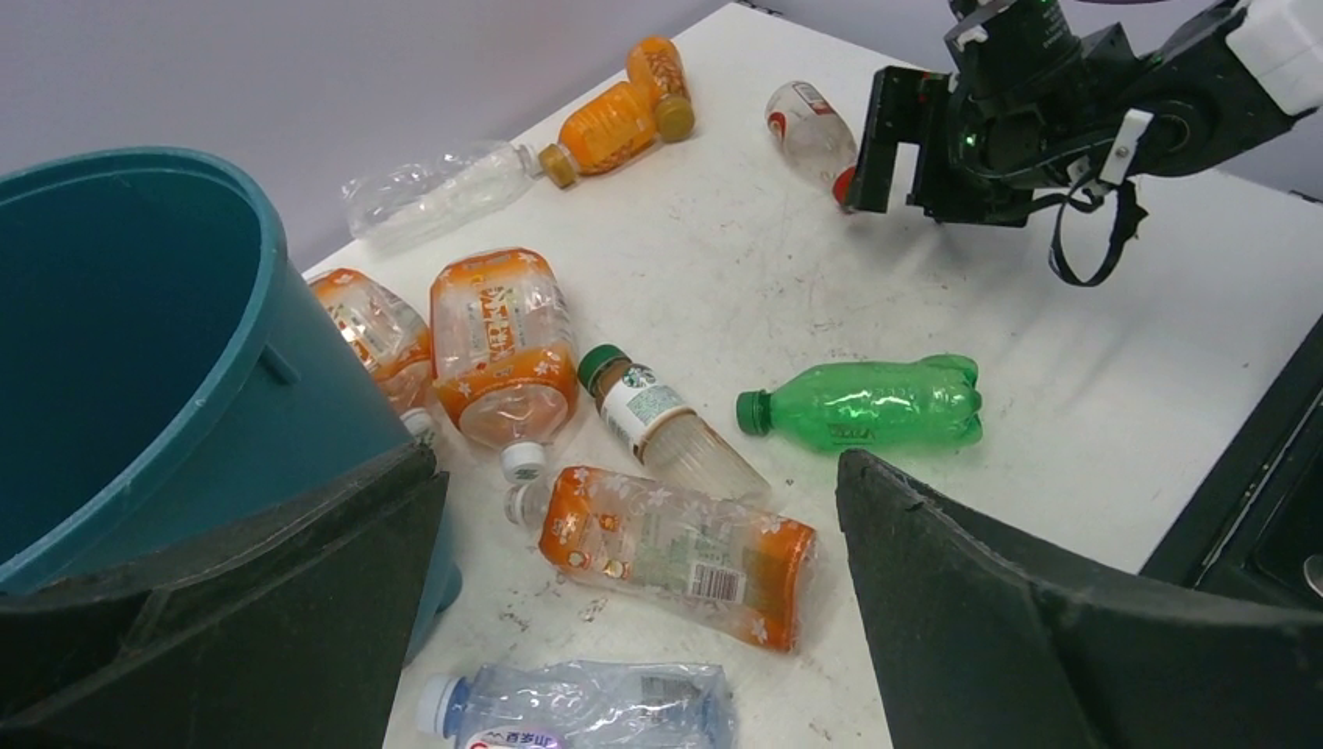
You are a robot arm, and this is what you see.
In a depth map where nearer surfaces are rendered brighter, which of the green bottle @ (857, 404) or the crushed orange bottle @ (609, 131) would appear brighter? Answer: The green bottle
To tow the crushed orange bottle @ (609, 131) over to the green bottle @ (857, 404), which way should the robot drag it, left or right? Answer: Right
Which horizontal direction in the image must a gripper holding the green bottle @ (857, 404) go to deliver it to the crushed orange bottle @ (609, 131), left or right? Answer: Left
